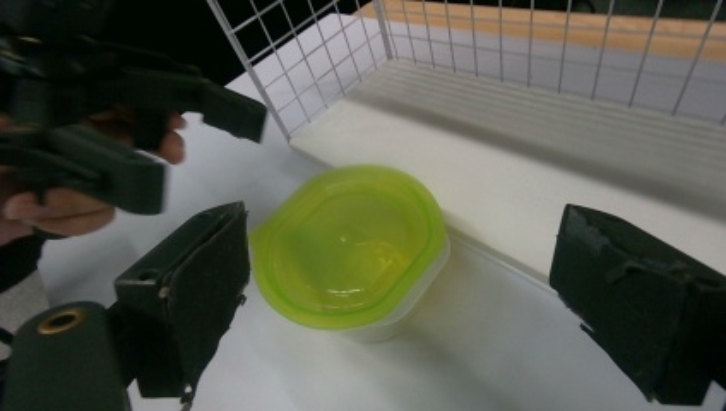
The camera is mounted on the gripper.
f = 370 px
### Where in the image do you see the tub, and how far from the camera (in inches)? It may not be in the frame, in which case answer "absent".
column 351, row 245, 8.1 inches

### Quick one: depth of pixel column 324, row 221?
approximately 8.6 inches

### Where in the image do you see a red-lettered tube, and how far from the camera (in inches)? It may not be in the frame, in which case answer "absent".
absent

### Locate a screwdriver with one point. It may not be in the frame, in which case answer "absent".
absent

### dist pixel column 55, row 154 to pixel column 310, row 322?
approximately 4.7 inches

